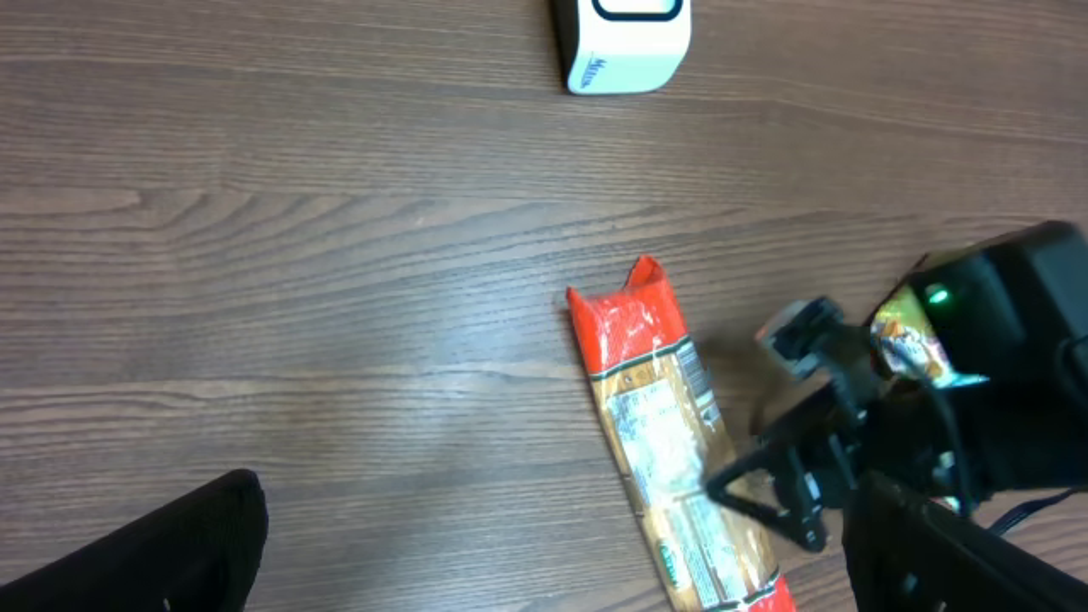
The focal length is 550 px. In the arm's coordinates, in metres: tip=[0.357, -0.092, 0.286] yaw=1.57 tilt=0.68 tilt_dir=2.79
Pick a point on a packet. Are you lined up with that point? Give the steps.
Packet: at (658, 413)
Where the gripper would land if it went straight down: (426, 430)
Error right in the picture: about 0.162 m
Error up in the picture: about 0.013 m
Picture right, in the arm's axes = (cos(yaw), sin(yaw)) = (cos(1.57), sin(1.57)) = (0.001, 1.000)
Picture up, in the arm's axes = (-sin(yaw), cos(yaw)) = (-1.000, 0.001)
Move = error right * picture right + error up * picture up = 0.162 * (0.001, 1.000) + 0.013 * (-1.000, 0.001) = (-0.013, 0.162) m
Target = tip + move = (0.357, -0.092) + (-0.013, 0.162) = (0.344, 0.070) m
Length of the move = sqrt((-0.013)^2 + 0.162^2) = 0.163 m
Lined up (within 0.02 m)? 0.163 >= 0.02, so no
